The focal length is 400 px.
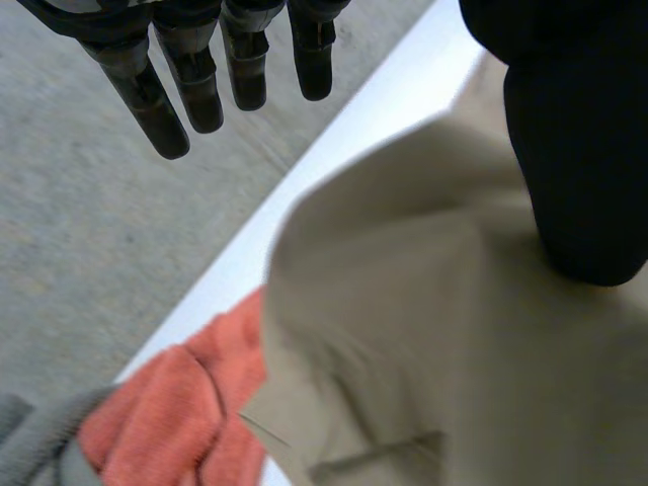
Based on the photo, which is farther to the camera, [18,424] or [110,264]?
[110,264]

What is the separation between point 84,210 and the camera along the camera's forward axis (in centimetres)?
46.0

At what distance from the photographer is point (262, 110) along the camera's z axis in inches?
21.36

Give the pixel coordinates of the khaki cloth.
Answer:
(435, 334)

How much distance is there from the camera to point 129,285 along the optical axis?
0.493 meters

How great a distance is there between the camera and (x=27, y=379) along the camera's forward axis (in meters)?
0.456

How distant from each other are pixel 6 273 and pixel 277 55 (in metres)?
0.424

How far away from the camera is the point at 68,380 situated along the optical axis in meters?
0.475

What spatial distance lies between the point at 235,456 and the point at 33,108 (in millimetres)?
423

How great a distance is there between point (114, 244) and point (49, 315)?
0.108 m

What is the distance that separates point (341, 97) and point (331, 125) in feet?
0.159

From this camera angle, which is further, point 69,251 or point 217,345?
point 69,251

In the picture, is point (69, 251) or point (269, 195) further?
point (269, 195)

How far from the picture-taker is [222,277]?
0.501m

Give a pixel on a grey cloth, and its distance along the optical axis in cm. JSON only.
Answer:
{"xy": [30, 447], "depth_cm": 25.9}

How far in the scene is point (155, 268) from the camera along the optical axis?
1.656ft

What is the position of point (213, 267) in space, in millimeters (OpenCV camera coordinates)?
(-148, 28, 528)

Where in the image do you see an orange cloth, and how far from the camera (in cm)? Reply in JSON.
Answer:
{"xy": [171, 416], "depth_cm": 25.5}

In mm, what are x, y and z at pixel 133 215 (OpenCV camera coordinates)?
(-235, -38, 485)

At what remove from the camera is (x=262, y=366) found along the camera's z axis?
0.882 ft
